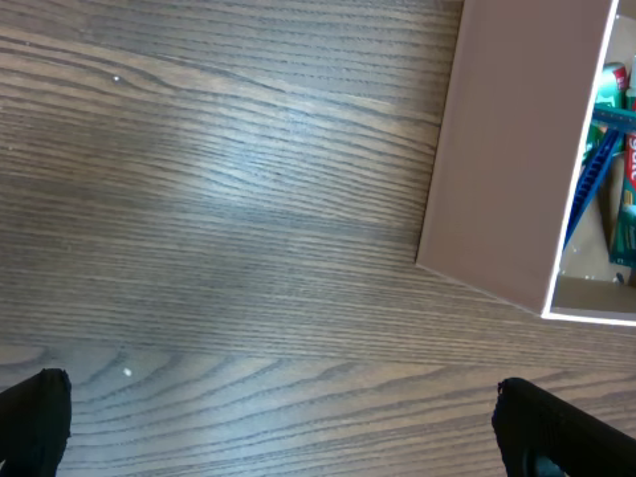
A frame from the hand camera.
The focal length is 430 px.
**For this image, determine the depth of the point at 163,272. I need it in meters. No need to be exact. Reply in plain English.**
It's about 0.23 metres away.

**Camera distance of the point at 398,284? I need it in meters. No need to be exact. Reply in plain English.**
Roughly 0.28 metres from the viewpoint.

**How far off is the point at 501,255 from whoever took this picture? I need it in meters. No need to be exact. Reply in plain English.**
0.21 metres, roughly.

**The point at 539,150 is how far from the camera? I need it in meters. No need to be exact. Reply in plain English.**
Its depth is about 0.20 metres.

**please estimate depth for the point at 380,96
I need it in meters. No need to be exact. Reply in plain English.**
Depth: 0.26 metres.

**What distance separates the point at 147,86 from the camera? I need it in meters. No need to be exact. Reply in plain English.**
0.22 metres from the camera.

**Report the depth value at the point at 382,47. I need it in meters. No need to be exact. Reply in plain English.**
Estimated at 0.25 metres.

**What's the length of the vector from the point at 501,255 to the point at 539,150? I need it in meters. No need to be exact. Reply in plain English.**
0.05 metres or so.

